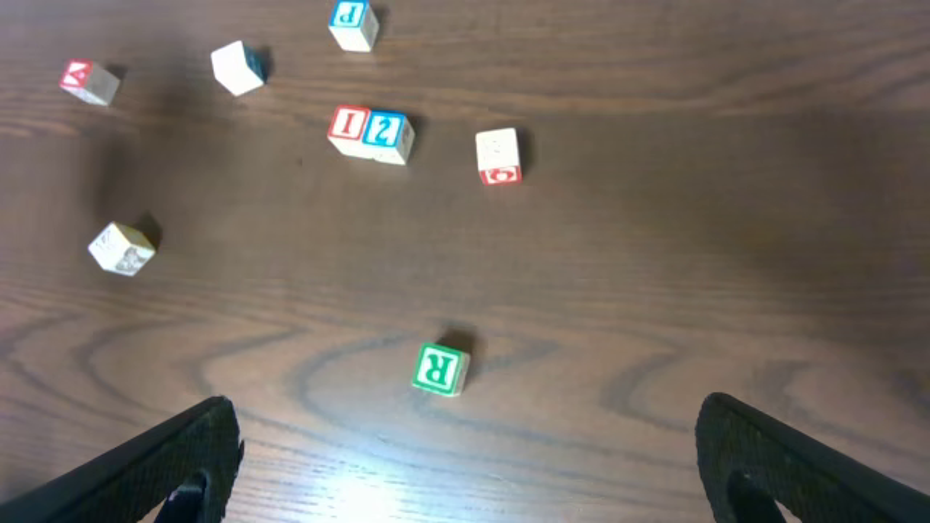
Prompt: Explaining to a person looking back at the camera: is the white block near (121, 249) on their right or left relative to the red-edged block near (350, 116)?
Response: right

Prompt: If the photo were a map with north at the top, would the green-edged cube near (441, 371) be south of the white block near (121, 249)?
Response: yes

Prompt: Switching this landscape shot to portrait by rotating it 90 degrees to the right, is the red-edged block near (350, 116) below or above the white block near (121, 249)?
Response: below

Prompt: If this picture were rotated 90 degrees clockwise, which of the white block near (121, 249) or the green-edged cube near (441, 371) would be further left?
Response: the green-edged cube

